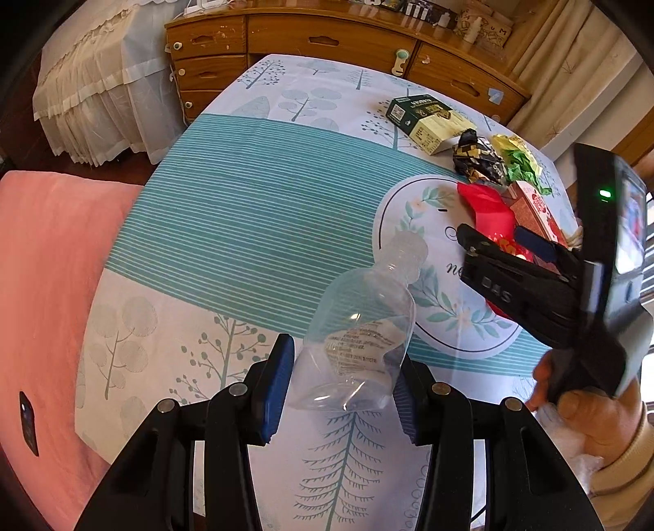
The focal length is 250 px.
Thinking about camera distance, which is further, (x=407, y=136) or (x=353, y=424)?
(x=407, y=136)

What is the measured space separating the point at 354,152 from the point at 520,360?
283 mm

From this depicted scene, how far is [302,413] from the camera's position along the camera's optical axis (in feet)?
0.531

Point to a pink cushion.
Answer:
(45, 286)

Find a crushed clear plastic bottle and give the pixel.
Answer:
(364,323)

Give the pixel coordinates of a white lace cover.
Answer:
(98,94)

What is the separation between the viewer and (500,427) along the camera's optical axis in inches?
2.18

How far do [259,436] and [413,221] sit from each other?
21.8 cm

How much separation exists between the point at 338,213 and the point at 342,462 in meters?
0.206

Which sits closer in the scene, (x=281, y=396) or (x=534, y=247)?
(x=281, y=396)

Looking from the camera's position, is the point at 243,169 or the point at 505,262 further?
the point at 243,169

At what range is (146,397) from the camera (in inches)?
5.62

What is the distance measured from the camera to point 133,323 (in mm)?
160

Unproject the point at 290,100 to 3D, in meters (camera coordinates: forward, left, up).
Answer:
(0.271, 0.063, 0.241)

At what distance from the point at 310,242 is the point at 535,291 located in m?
0.167

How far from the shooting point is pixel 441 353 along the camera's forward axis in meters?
0.191

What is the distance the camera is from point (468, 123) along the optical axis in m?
0.263

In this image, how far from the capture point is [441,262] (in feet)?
0.719

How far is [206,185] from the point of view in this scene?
21.1 centimetres

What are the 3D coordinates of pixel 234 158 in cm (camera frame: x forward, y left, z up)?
(22.5, 10.6, 12.6)

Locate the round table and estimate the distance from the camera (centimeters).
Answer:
(245,213), 20.7 centimeters
